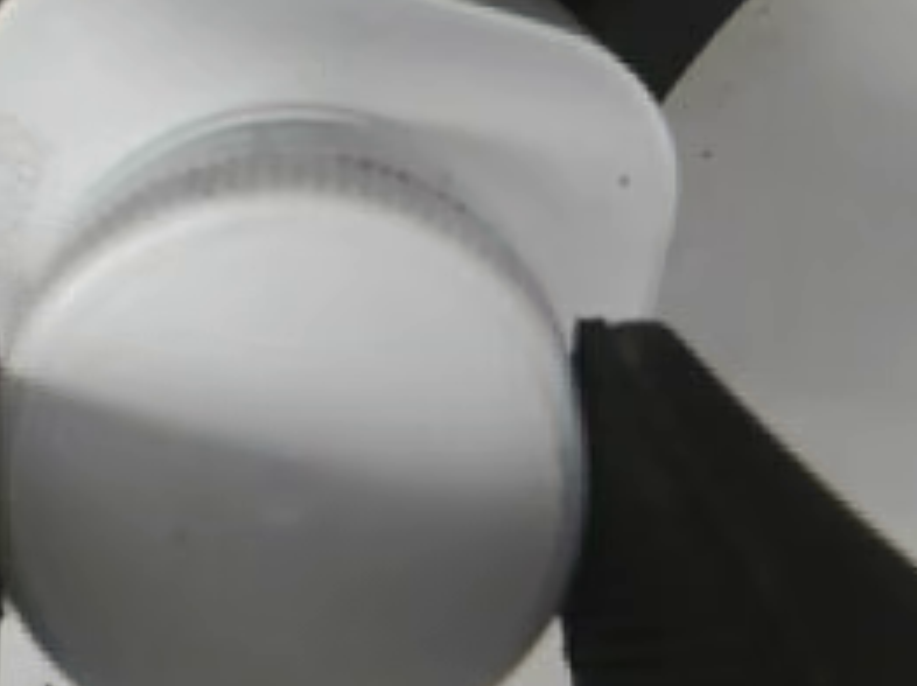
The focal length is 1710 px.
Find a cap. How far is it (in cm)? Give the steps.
Position in the image: (288, 498)
Endpoints: (66, 250), (510, 671)
Size in the image = √((510 - 66)² + (671 - 250)²) = 612 px
Real size ≈ 3.8 cm
Distance = focal length · real size / size in the image = 1710 · 3.8 / 612 = 10.6 cm
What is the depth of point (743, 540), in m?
0.09
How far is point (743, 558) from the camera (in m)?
0.09
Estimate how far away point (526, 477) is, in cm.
10.6
